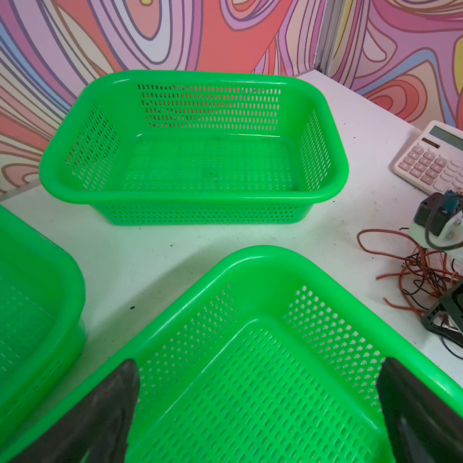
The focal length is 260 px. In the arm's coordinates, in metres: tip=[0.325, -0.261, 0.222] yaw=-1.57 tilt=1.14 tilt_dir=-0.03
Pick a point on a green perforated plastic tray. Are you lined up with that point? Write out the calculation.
Green perforated plastic tray: pixel (260, 355)
Going straight down, the gripper lands at: (242, 423)
Offset right in the image: about 0.019 m
Offset up in the image: about 0.058 m
Image right, in the arm's axes = (cos(yaw), sin(yaw)) = (cos(-1.57), sin(-1.57)) = (0.001, -1.000)
Image up, in the arm's axes = (-sin(yaw), cos(yaw)) = (1.000, 0.001)
Move = offset right * image right + offset up * image up = 0.019 * (0.001, -1.000) + 0.058 * (1.000, 0.001) = (0.058, -0.019) m
Goal = tip + move = (0.325, -0.261) + (0.058, -0.019) = (0.383, -0.280) m
Length of the move = sqrt(0.058^2 + (-0.019)^2) = 0.061 m
Lined up (within 0.02 m)? 0.061 >= 0.02, so no
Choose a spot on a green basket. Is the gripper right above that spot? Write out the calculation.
Green basket: pixel (173, 147)
Going straight down, the gripper lands at: (242, 423)
Offset right in the image: about -0.138 m
Offset up in the image: about 0.384 m
Image right, in the arm's axes = (cos(yaw), sin(yaw)) = (cos(-1.57), sin(-1.57)) = (0.001, -1.000)
Image up, in the arm's axes = (-sin(yaw), cos(yaw)) = (1.000, 0.001)
Move = offset right * image right + offset up * image up = -0.138 * (0.001, -1.000) + 0.384 * (1.000, 0.001) = (0.384, 0.138) m
Goal = tip + move = (0.325, -0.261) + (0.384, 0.138) = (0.709, -0.123) m
Length of the move = sqrt(0.384^2 + 0.138^2) = 0.408 m
Lined up (within 0.02 m)? 0.408 >= 0.02, so no
